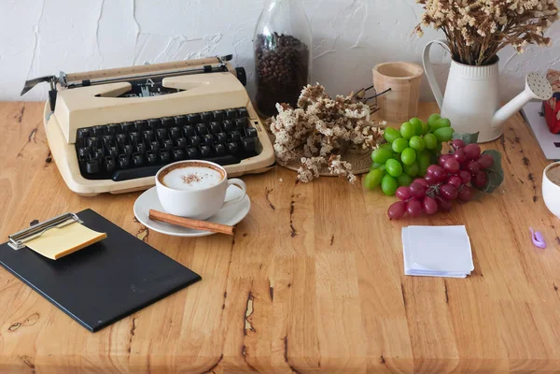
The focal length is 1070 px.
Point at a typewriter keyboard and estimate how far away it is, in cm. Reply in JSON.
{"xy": [163, 143], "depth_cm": 149.8}
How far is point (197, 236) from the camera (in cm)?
135.8
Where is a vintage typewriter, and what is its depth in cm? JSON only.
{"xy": [150, 123], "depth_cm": 151.7}
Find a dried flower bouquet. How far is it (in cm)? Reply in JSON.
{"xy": [323, 132], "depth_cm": 149.1}
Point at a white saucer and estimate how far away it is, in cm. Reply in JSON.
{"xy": [180, 231], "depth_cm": 135.7}
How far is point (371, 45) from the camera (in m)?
1.737
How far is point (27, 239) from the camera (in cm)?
133.8
